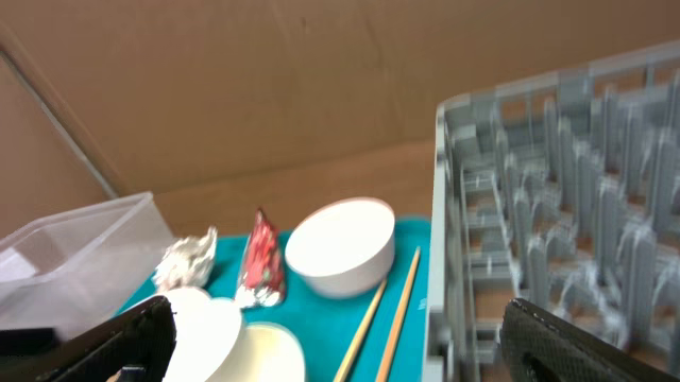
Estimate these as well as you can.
Camera-to-point at (273, 204) range? Answer: 59.4 cm.
Need to know how much deeper the point at (336, 200) is than the point at (140, 308). Answer: 44.4 cm.
Please estimate how far the point at (60, 330) lies from the point at (307, 117). Answer: 49.2 cm.
Assess if the point at (234, 267) is at a larger distance from the camera than the point at (307, 117). (yes/no) Answer: No.
what depth is the point at (449, 351) at Answer: 17.1 cm.
distance camera the point at (60, 330) Answer: 46.0 cm.
